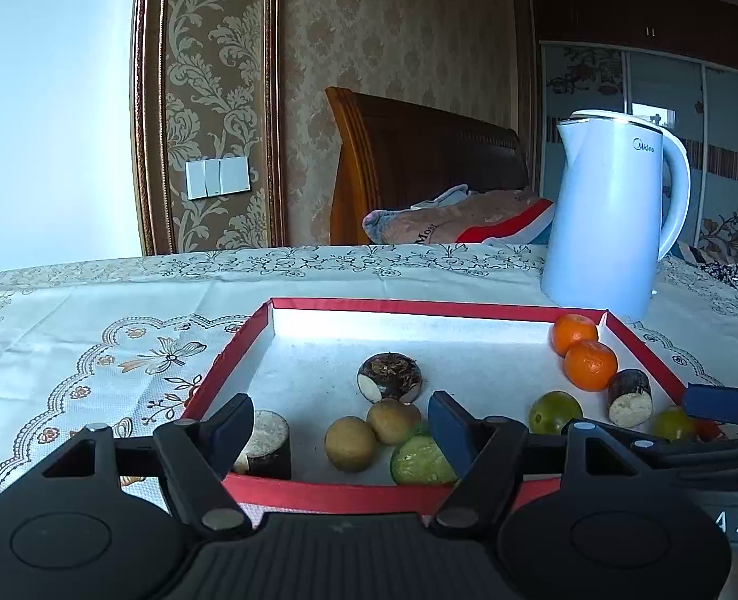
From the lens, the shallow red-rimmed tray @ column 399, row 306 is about 33.9 cm away.
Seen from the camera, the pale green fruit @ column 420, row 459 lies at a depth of 17.9 cm.
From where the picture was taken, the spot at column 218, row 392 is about 23.3 cm away.
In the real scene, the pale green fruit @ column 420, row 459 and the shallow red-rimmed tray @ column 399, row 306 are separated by 17.5 cm, point to point.
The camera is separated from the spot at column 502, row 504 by 6.5 cm.
